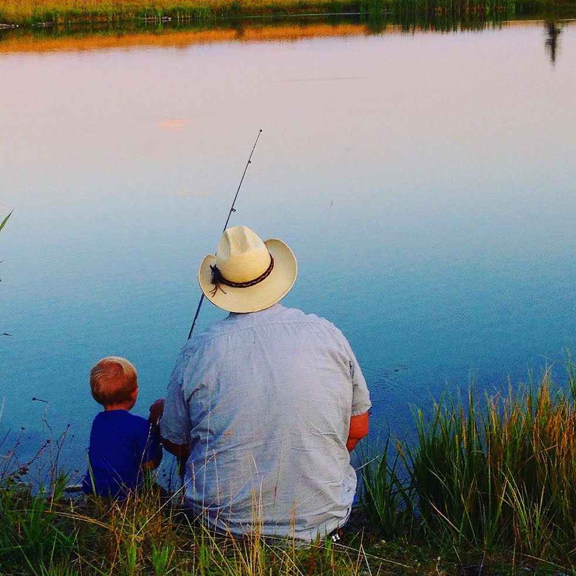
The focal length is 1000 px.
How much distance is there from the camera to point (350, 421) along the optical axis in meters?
3.19

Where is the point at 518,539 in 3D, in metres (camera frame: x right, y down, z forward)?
(0.75, 0.82, 3.32)

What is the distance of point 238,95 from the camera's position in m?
15.8

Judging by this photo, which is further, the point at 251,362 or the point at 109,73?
the point at 109,73

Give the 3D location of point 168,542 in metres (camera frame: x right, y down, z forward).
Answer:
(-0.36, 0.77, 3.03)

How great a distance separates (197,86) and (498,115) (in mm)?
5611

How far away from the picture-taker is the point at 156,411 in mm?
3511

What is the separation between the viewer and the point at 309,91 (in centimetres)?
1602

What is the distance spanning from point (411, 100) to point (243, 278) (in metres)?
12.5

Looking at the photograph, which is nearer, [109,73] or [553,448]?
[553,448]

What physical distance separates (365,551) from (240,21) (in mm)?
28888

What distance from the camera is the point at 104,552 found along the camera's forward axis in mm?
3010

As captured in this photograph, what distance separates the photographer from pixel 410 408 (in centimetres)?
496

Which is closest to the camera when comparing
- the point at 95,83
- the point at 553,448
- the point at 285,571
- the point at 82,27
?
the point at 285,571

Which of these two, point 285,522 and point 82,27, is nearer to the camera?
point 285,522

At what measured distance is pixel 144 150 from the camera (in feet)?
39.7

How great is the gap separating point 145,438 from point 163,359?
233cm

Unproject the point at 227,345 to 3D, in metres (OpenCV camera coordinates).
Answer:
(-0.18, 0.17, 2.92)

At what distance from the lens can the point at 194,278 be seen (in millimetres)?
7310

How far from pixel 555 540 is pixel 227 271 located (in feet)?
4.64

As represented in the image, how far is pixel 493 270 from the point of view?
7366mm

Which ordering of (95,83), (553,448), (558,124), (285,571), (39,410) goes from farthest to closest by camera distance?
(95,83)
(558,124)
(39,410)
(553,448)
(285,571)

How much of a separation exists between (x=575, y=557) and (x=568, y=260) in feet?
15.1
